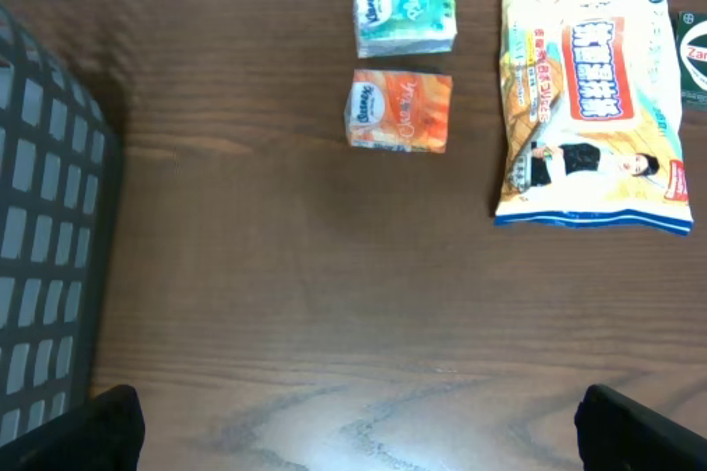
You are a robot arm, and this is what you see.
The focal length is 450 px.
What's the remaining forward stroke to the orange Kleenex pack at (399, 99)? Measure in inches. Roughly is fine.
~11 in
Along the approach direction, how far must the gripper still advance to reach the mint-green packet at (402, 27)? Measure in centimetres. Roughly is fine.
~30 cm
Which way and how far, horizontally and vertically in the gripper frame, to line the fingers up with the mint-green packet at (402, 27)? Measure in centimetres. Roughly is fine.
Right: 3 cm, then up: 7 cm
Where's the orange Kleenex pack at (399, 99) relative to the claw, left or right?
Right
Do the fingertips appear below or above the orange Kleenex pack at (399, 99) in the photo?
Below
